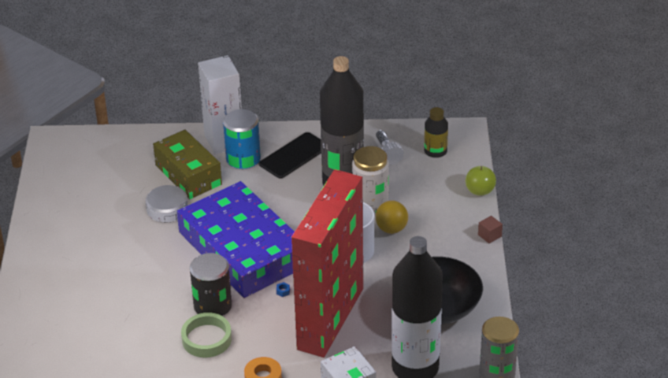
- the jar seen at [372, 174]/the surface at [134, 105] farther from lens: surface at [134, 105]
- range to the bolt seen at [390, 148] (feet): 11
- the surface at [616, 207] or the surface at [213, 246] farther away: surface at [616, 207]
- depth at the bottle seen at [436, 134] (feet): 11
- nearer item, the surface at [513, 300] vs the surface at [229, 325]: surface at [229, 325]
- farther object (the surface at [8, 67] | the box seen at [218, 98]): surface at [8, 67]
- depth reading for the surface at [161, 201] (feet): 11
